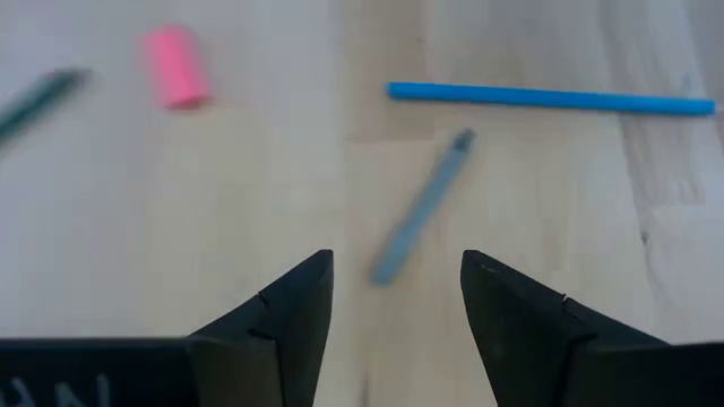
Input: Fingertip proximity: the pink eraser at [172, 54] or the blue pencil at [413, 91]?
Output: I'd say the blue pencil.
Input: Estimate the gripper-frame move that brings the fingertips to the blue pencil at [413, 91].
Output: The hand-frame displacement from the fingertips to the blue pencil at [413, 91] is 1.4 cm to the right, 4.7 cm up and 10.2 cm forward.
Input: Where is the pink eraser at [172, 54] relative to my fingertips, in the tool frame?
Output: You'd move 11.6 cm to the left, 6.6 cm up and 11.8 cm forward.
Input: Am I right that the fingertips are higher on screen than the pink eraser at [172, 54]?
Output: No.
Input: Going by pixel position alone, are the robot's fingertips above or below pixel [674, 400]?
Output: In the image, the robot's fingertips are above pixel [674, 400].
